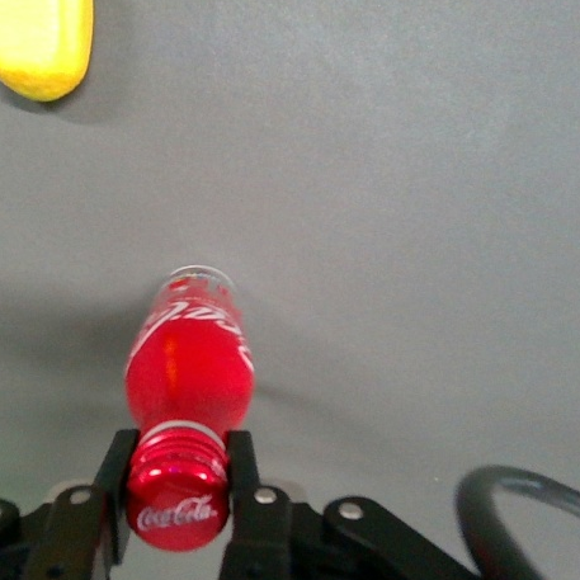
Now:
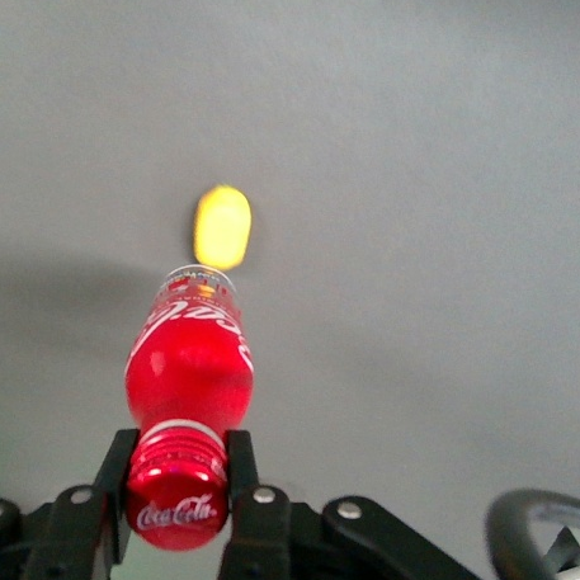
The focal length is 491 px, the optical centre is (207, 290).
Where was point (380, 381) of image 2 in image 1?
[385, 316]
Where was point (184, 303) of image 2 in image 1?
moved
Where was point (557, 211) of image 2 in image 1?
out of view
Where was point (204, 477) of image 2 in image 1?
moved
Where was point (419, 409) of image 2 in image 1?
[460, 367]
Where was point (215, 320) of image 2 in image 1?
moved
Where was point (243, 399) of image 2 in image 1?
moved
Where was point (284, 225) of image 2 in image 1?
[177, 8]
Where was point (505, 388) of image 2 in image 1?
out of view
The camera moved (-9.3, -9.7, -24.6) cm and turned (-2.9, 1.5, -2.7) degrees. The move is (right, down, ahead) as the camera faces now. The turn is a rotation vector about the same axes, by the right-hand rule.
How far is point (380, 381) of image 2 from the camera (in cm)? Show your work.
Match in image 1: (385, 316)
Lens distortion: small
With the camera's turn undone = (385, 316) rotated by (2.9, -1.5, 2.7) degrees = (369, 299)
Disparity in y = 299 - 381 = -82 px
Pixels from centre = 299 - 290 = 9 px
Depth = (focal length * move down - pixels from centre * move ahead) / disparity = (491 * (-9.7) - 9 * (-24.6)) / (-82) = (-4762.7 - (-221.4)) / (-82) = -4541.3 / (-82) = 55.4 cm
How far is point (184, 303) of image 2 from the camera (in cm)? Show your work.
Match in image 1: it moved, so can't triangulate
Estimated depth ≈ 20.7 cm
